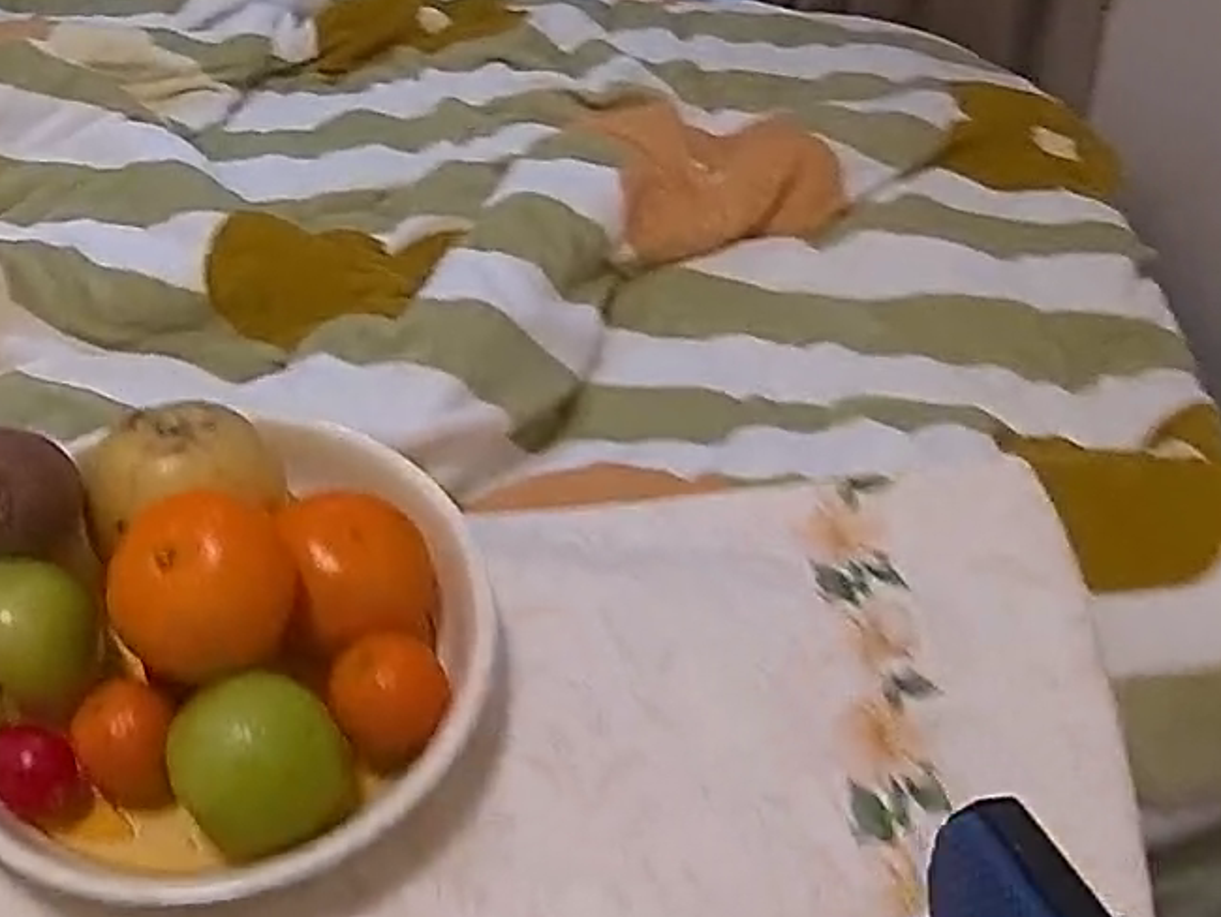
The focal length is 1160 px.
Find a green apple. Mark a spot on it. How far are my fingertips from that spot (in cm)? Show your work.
Where the fingertips would meet: at (451, 804), depth ≈ 12.9 cm
Green apple: at (254, 748), depth ≈ 32.2 cm
Forward = object depth - fingertip depth = 32.2 - 12.9 = 19.3 cm
Right of the fingertips ≈ -5.4 cm
Down from the fingertips ≈ 3.9 cm
Straight-line distance = √(forward² + right² + down²) = √(19.3² + (-5.4)² + 3.9²) = 20.4 cm
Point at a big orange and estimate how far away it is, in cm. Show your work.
Location: (203, 579)
Edge pixels: (107, 617), (289, 556)
Apparent span = √((289 - 107)² + (617 - 556)²) = 192 px
True span ≈ 5.8 cm
Distance from the camera = focal length · true span / apparent span = 1160 · 5.8 / 192 = 35.0 cm
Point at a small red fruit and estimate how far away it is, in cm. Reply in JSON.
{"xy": [25, 758], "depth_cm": 33.7}
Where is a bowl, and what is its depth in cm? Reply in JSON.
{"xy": [369, 468], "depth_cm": 42.1}
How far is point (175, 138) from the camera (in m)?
0.95
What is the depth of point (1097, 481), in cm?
58.8
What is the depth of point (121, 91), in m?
0.97
